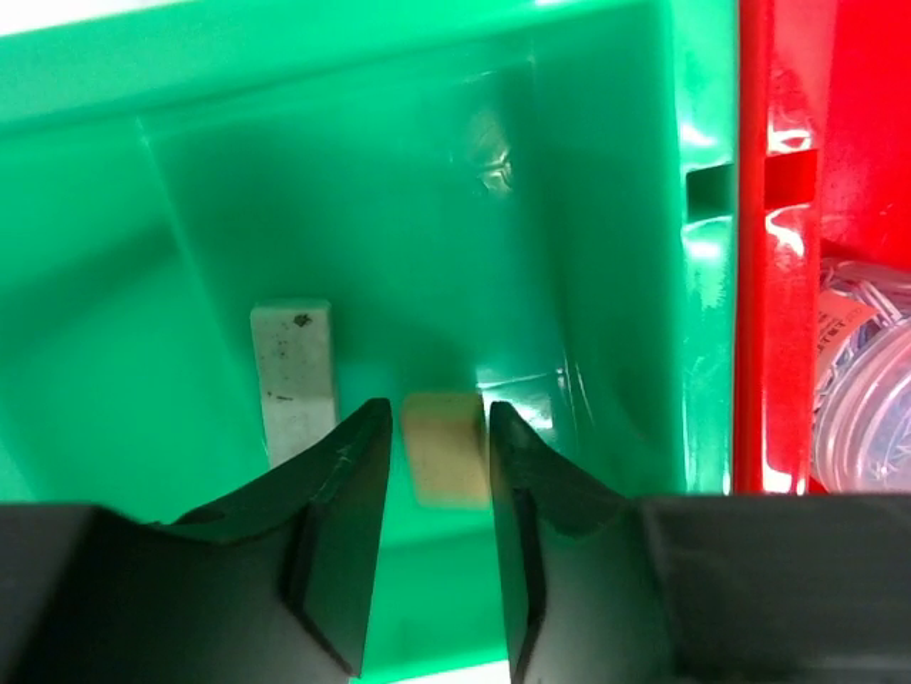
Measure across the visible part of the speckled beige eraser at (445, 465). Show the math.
Real size ≈ 3.1 cm
Edge pixels: (442, 393), (448, 506)
Size in pixels = sqrt((448 - 442)^2 + (506 - 393)^2) = 113 px
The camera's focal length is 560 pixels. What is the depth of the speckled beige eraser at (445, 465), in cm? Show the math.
Distance = focal length * real size / size in pixels = 560 * 3.1 / 113 = 15.4 cm
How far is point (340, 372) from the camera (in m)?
0.16
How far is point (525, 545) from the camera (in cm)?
7.7
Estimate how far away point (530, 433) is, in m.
0.11
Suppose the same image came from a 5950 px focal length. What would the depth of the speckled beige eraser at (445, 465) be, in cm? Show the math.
Distance = focal length * real size / size in pixels = 5950 * 3.1 / 113 = 163.2 cm
